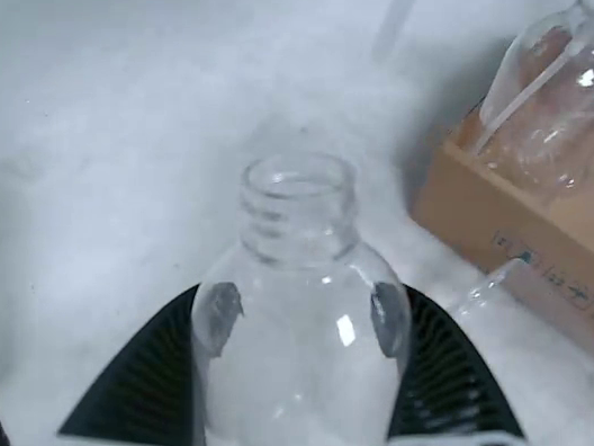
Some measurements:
range to pixel (248, 55) ... 13 inches.
more distant: pixel (581, 211) or pixel (449, 440) ... Pixel (581, 211).
depth reading for pixel (576, 246) ... 7 inches.
lens-to-pixel (126, 397) distance ... 4 inches.
distance to pixel (365, 80) minus distance to pixel (172, 356) ... 9 inches.
3D dist pixel (172, 356) to pixel (576, 246) ... 6 inches.
3D dist pixel (126, 397) to pixel (581, 211) ... 10 inches.
